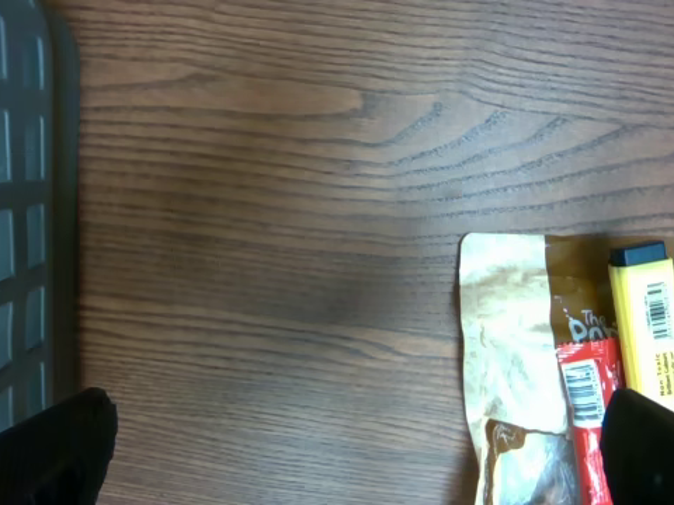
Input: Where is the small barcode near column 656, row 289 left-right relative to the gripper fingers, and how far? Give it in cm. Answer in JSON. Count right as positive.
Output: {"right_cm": 13.8}
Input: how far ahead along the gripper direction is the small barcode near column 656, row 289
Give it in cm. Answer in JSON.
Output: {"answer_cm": 10.4}
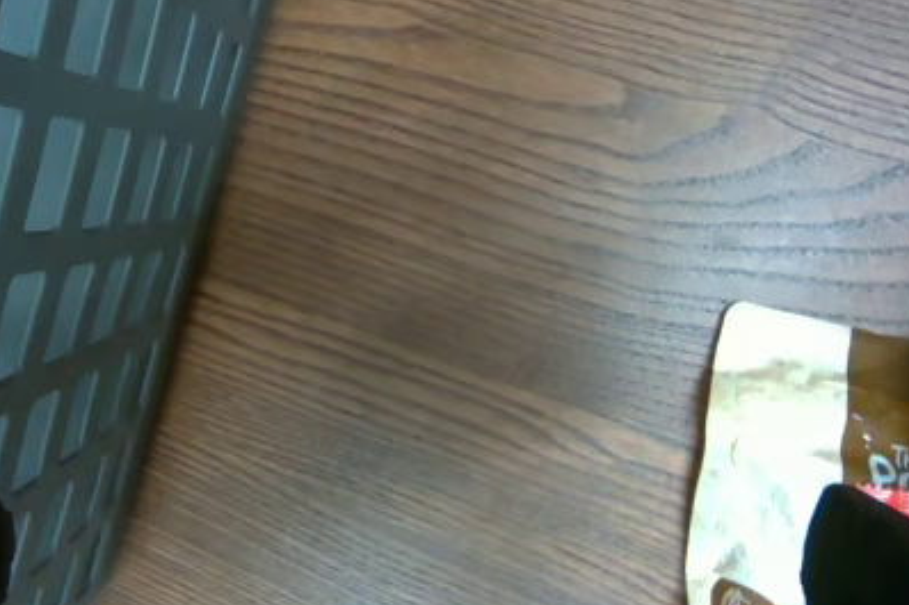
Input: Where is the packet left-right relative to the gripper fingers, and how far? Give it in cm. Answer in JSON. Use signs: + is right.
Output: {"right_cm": 15.1}
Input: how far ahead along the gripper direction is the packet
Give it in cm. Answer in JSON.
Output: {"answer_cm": 14.0}
